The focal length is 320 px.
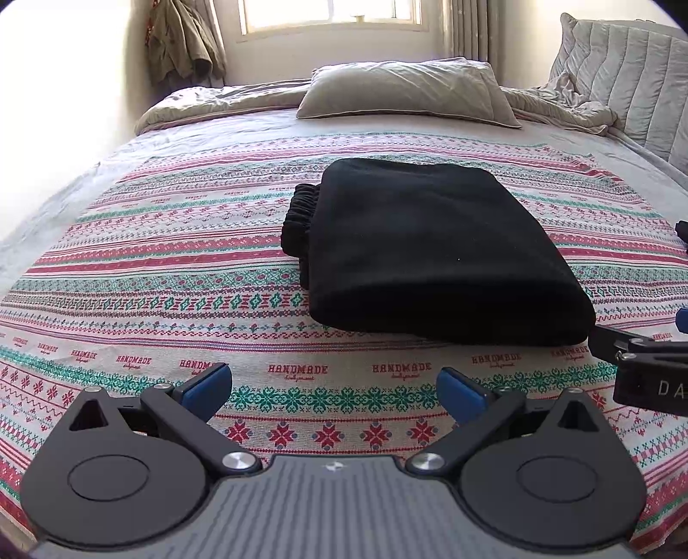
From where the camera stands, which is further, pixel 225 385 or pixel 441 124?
pixel 441 124

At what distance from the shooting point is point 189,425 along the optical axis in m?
0.07

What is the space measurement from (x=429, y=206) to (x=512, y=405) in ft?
0.58

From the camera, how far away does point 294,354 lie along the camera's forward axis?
0.634 feet

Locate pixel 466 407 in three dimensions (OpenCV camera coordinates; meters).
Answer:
(0.048, 0.040, 0.106)

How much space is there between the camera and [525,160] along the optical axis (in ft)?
1.49

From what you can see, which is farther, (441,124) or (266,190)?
(441,124)

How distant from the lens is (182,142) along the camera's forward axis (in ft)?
2.16

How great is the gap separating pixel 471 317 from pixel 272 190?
0.956 ft

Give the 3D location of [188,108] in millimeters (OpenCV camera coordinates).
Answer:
(-495, -642, 875)

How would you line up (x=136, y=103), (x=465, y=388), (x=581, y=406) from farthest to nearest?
(x=136, y=103) → (x=465, y=388) → (x=581, y=406)

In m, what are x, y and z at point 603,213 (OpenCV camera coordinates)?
(0.372, -0.115, 0.316)

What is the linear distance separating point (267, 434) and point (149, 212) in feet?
1.16

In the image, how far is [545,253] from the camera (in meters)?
0.18

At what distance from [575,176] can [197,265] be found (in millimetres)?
579

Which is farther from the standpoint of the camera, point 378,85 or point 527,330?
point 378,85

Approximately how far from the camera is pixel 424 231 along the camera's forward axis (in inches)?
7.89

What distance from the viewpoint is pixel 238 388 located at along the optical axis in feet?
0.58

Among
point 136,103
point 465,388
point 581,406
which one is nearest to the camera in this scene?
point 581,406

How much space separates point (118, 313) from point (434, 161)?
0.43 m

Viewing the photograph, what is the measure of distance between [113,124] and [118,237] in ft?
5.69

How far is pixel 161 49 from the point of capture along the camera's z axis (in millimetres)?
1339

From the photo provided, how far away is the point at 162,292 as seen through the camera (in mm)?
242
